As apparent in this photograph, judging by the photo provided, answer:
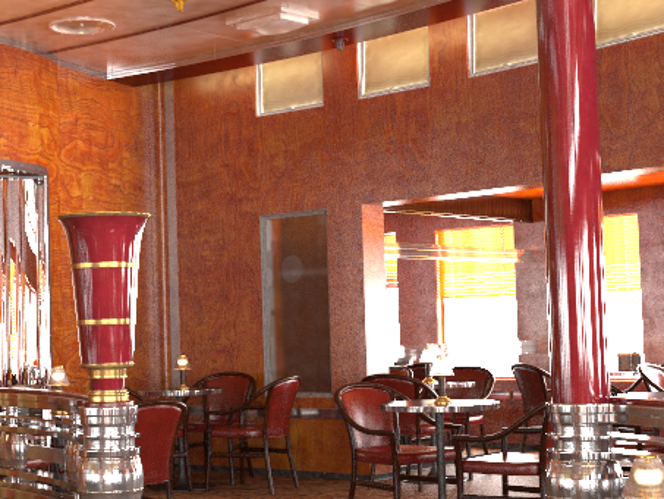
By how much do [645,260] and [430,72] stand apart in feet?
9.94

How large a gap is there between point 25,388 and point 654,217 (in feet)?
20.4

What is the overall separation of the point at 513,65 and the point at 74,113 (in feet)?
10.8

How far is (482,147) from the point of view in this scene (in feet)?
29.7

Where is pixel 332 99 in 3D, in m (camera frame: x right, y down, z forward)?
(-0.01, -1.14, 9.98)

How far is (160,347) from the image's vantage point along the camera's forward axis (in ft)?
35.2

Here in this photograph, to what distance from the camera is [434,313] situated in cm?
1071

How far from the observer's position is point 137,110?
10.6 m

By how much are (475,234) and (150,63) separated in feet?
10.5

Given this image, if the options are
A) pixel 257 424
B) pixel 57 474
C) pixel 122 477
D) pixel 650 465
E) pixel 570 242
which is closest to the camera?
pixel 650 465

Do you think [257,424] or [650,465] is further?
[257,424]

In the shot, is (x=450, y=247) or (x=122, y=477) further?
(x=450, y=247)

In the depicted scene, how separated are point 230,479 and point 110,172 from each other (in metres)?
2.59

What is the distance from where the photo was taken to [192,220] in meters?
10.7

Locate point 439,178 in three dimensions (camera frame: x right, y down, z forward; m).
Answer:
(0.75, -0.50, 9.32)

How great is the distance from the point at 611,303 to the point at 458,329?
60.0 inches

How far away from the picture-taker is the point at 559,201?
478 cm

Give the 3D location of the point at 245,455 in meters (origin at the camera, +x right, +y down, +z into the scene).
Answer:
(-0.61, 1.45, 9.09)

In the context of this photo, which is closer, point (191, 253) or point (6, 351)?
point (6, 351)

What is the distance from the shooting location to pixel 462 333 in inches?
434

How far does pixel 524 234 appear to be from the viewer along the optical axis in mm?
11901

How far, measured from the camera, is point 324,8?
847 centimetres

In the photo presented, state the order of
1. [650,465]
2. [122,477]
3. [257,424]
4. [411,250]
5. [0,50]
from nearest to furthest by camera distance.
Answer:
1. [650,465]
2. [122,477]
3. [0,50]
4. [257,424]
5. [411,250]
